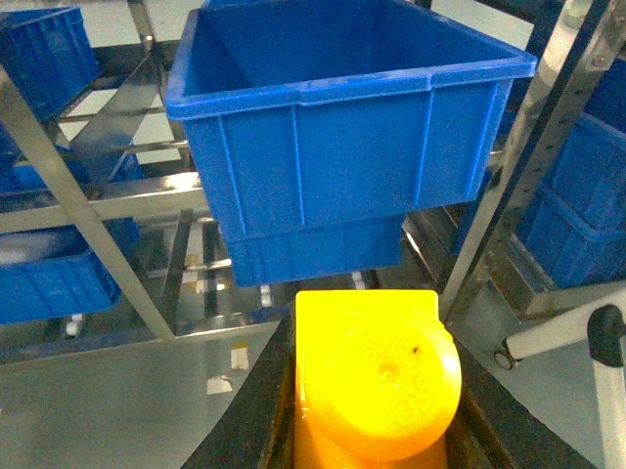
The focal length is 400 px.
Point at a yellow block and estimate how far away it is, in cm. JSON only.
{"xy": [377, 375], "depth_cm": 6.8}
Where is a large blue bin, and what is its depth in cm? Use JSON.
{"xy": [337, 137], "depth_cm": 38.7}
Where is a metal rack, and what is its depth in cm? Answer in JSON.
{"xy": [83, 230], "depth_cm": 59.1}
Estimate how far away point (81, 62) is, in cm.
97.5
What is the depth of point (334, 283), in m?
1.250
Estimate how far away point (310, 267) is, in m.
0.952
